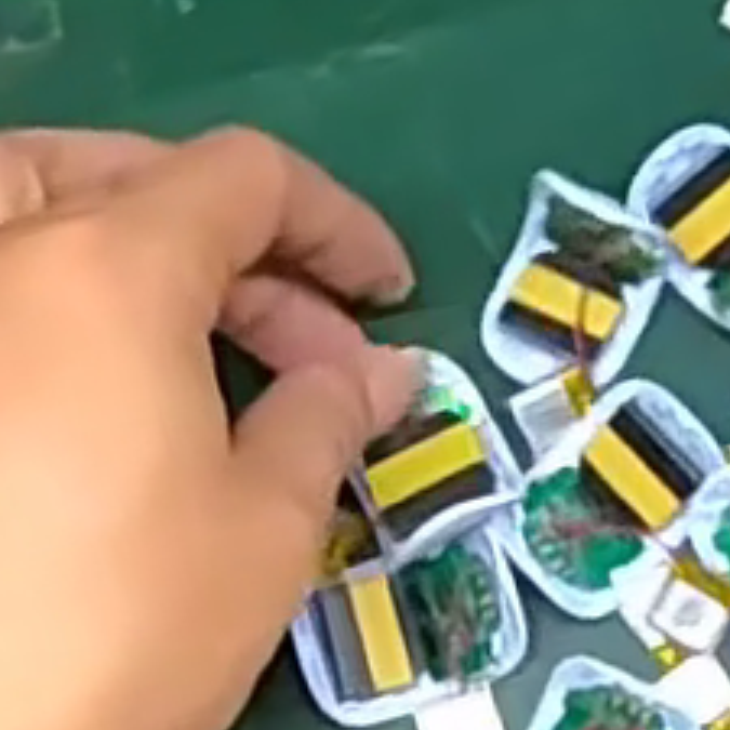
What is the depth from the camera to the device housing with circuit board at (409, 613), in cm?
37.2
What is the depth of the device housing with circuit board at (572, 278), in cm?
39.0
